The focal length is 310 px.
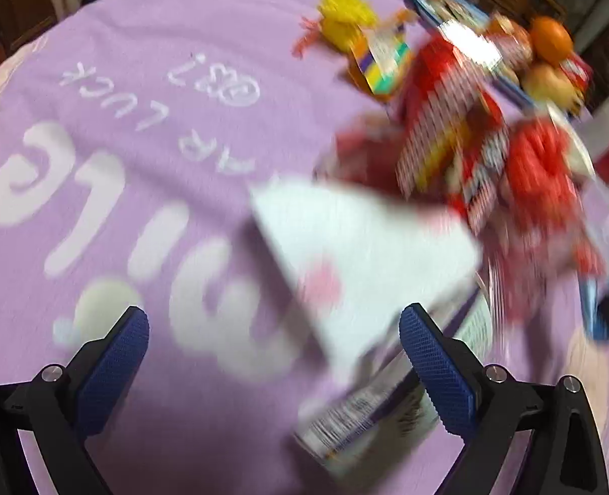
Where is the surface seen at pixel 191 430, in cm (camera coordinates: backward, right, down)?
(-10.2, -4.2, 7.4)

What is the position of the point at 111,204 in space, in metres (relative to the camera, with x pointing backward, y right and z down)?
(-0.123, -0.089, -0.019)

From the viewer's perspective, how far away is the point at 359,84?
0.196 meters

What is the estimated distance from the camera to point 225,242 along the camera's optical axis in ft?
0.438

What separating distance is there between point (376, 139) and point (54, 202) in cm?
15.2

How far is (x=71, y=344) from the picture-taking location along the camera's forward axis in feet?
0.321

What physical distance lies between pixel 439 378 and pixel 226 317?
8.4cm

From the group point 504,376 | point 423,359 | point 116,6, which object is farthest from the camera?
point 116,6

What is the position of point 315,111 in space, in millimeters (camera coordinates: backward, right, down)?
(-178, 8, -84)

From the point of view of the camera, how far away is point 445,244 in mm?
129

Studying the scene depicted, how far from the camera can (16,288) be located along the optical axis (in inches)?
3.74

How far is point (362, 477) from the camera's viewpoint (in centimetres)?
11.2

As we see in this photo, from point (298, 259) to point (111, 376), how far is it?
7.6cm

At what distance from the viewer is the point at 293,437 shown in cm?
11.2

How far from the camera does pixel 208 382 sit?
11.1cm

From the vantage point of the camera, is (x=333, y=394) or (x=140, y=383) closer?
(x=140, y=383)

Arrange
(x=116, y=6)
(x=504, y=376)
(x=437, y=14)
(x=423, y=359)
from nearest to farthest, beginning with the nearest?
1. (x=504, y=376)
2. (x=423, y=359)
3. (x=116, y=6)
4. (x=437, y=14)

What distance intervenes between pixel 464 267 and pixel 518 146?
7.2 cm

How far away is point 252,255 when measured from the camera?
13.5cm

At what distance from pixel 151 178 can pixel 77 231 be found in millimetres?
45

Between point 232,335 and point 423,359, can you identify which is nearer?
point 423,359

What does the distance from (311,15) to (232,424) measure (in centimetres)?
30.8

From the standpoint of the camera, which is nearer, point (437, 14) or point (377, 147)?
point (377, 147)
